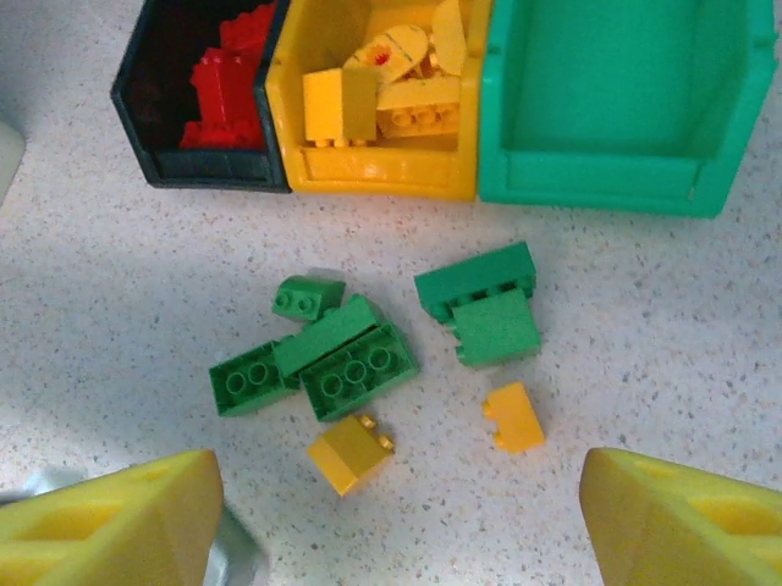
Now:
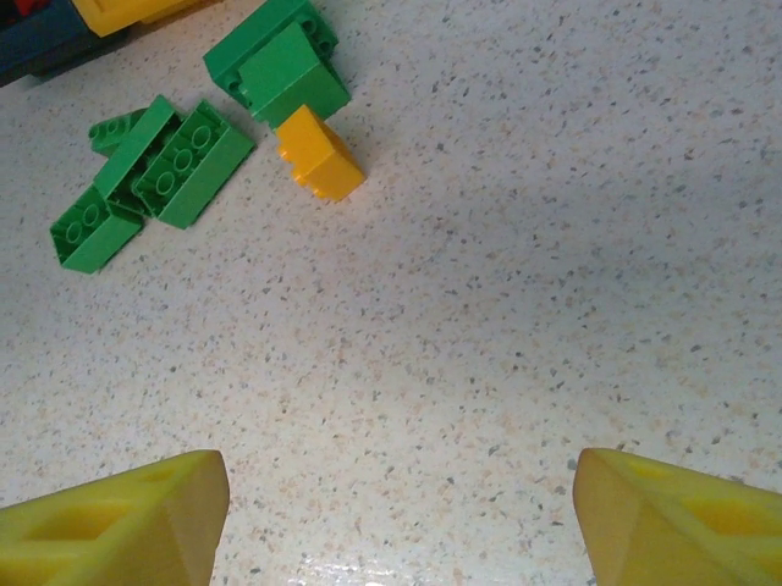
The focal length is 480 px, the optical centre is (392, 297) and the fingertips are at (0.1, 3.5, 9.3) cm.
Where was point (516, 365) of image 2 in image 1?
out of view
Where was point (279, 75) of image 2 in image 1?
[497, 338]
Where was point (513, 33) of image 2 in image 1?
[710, 359]
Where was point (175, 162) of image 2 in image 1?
[346, 369]
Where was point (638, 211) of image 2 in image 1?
out of view
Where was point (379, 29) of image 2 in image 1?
[579, 294]
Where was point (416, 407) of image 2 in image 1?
out of view
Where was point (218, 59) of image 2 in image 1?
[429, 285]
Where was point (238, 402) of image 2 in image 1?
out of view
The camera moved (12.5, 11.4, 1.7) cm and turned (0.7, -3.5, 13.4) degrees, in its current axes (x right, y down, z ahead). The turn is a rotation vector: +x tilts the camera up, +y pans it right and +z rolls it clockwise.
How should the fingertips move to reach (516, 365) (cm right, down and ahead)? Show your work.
Match in image 1: out of view, so can't triangulate
Estimated depth: about 18.7 cm
Right of the camera = (x - centre x) * depth / focal length = (516 - 392) * 18.7 / 480 = 4.8 cm
Down from the camera = (y - centre y) * depth / focal length = (365 - 297) * 18.7 / 480 = 2.6 cm
From the fingertips = (right, down, depth) - fingertips = (4.8, 2.6, 18.7) - (0.1, 3.5, 9.3) = (4.7, -0.9, 9.4) cm
Between the fingers? no
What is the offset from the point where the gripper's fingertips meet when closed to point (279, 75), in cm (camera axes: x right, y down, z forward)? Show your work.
Match in image 1: (497, 338)
Lens distortion: small
Without the rotation = (497, 338) rotated by (-0.7, 3.5, -13.4) degrees = (536, 315)
Shift in x = 536 - 279 = 257 px
Pixels from centre = 536 - 392 = 144 px
Depth = (focal length * move right - pixels from centre * move ahead) / shift = (480 * 12.5 - 144 * 1.7) / 257 = (6000 - 244.8) / 257 = 5755.2 / 257 = 22.4 cm
Right of the camera = (x - centre x) * depth / focal length = (279 - 392) * 22.4 / 480 = -5.3 cm
Down from the camera = (y - centre y) * depth / focal length = (75 - 297) * 22.4 / 480 = -10.4 cm
From the fingertips = (right, down, depth) - fingertips = (-5.3, -10.4, 22.4) - (0.1, 3.5, 9.3) = (-5.4, -13.9, 13.1) cm
Between the fingers? no
